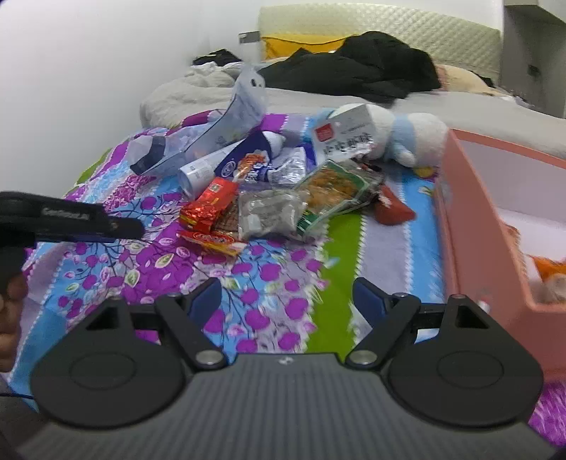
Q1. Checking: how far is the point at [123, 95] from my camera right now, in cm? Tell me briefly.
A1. Around 108.3 centimetres.

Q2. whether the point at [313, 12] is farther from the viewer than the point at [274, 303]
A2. Yes.

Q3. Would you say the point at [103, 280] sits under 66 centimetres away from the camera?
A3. Yes.

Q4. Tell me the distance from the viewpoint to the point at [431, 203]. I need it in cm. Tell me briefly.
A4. Roughly 35.1 centimetres from the viewpoint.

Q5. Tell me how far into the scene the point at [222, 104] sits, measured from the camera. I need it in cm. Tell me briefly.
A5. 67.9 centimetres or so.

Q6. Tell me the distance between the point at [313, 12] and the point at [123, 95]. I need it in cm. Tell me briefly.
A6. Just about 133.4 centimetres.

